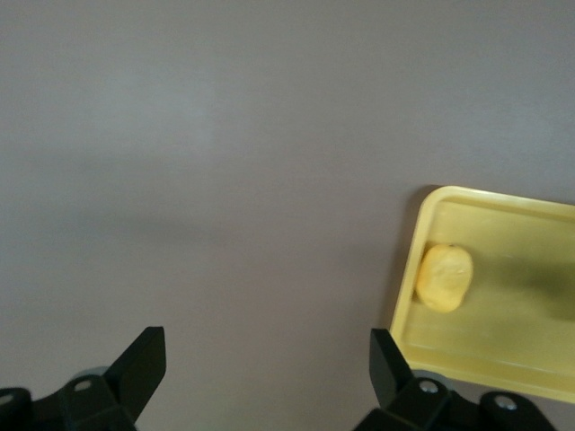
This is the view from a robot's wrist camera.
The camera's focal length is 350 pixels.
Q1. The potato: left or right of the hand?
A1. Right.

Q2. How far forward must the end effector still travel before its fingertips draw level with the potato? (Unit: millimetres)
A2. About 267 mm.

